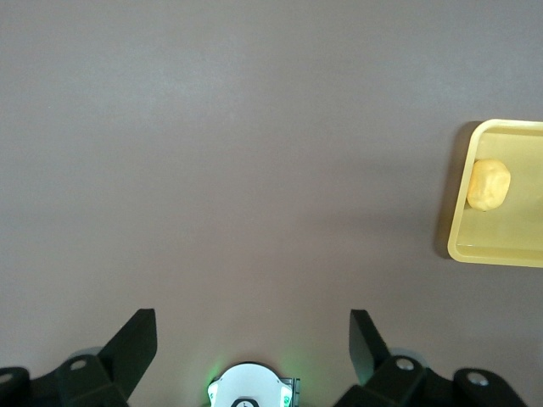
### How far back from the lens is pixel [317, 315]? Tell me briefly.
Close to 68.9 centimetres.

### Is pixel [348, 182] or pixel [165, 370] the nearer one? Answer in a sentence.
The closer one is pixel [348, 182].

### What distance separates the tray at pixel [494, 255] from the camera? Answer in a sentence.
I'd say 62.6 centimetres.

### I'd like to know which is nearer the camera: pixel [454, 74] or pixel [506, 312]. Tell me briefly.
Pixel [454, 74], by the look of it.

